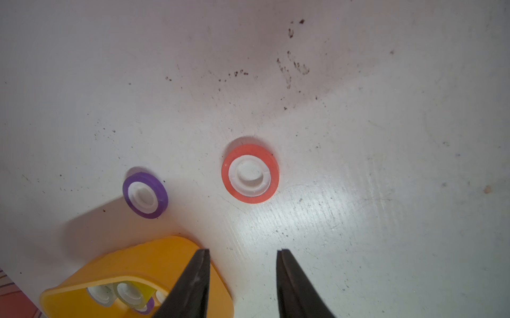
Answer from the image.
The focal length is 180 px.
Input: If a tracker's offset is estimated x minus true x (rightward positive), and it put the estimate on the purple tape roll at <146, 197> when the truth was the red tape roll at <254, 150>, is the offset positive or negative?
Output: Negative
Input: For an observer opposite the camera and looking at it, does the purple tape roll at <146, 197> appear to the left of the red tape roll at <254, 150>?
Output: No
